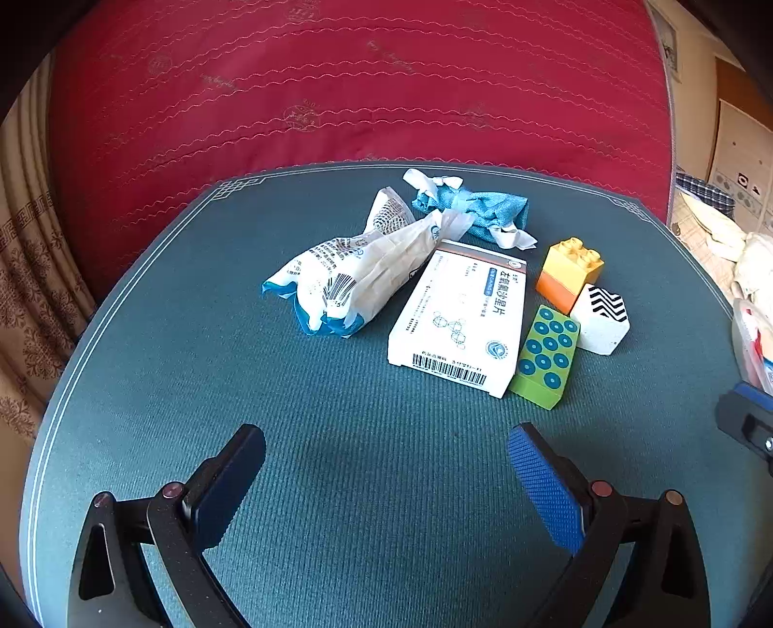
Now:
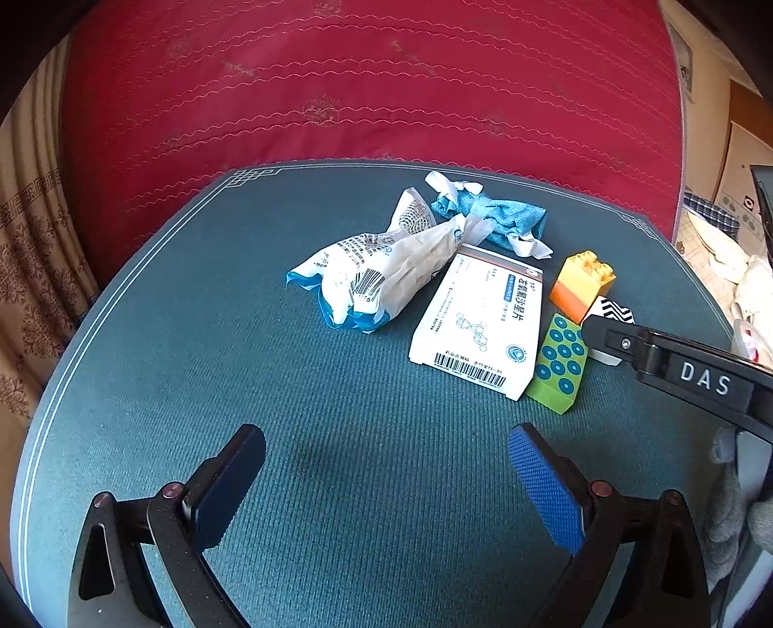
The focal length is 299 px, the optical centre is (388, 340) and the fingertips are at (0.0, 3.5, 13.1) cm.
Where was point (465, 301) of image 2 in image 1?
[442, 298]
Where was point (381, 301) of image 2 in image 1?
[352, 305]
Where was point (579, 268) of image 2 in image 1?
[564, 256]
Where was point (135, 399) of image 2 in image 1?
[130, 413]
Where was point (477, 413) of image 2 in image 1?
[459, 413]
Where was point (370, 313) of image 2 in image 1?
[340, 318]
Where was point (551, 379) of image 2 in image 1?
[536, 374]
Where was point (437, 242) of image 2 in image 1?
[412, 240]
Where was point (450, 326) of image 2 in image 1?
[426, 326]
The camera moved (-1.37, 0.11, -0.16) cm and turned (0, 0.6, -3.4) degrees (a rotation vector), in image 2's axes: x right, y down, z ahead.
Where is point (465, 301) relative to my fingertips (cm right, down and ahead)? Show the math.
In image 1: (442, 298)
Lens distortion: small
With the camera's turn undone = (442, 298) rotated by (0, -0.6, 3.4) degrees = (441, 301)
Parallax in x = 441 - 465 = -24 px
Pixels from centre = 441 - 388 = 53 px
Depth = (focal length * move right - pixels from centre * move ahead) / parallax = (299 * (-1.37) - 53 * (-0.16)) / (-24) = (-409.63 - (-8.48)) / (-24) = -401.15 / (-24) = 16.7 cm
Right of the camera ~ 4.5 cm
Down from the camera ~ -2.3 cm
Offset = (right, down, depth) - fingertips = (4.5, -2.3, 16.7) - (0.0, 3.5, 13.1) = (4.5, -5.8, 3.6) cm
Between the fingers? no
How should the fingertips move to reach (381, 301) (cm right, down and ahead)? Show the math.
In image 1: (352, 305)
Lens distortion: small
With the camera's turn undone = (352, 305) rotated by (0, -0.6, 3.4) degrees = (351, 303)
Parallax in x = 351 - 381 = -30 px
Pixels from centre = 351 - 388 = -37 px
Depth = (focal length * move right - pixels from centre * move ahead) / parallax = (299 * (-1.37) - (-37) * (-0.16)) / (-30) = (-409.63 - 5.92) / (-30) = -415.55 / (-30) = 13.9 cm
Right of the camera = (x - centre x) * depth / focal length = (381 - 388) * 13.9 / 299 = -0.3 cm
Down from the camera = (y - centre y) * depth / focal length = (301 - 340) * 13.9 / 299 = -1.8 cm
Offset = (right, down, depth) - fingertips = (-0.3, -1.8, 13.9) - (0.0, 3.5, 13.1) = (-0.3, -5.3, 0.8) cm
Between the fingers? no
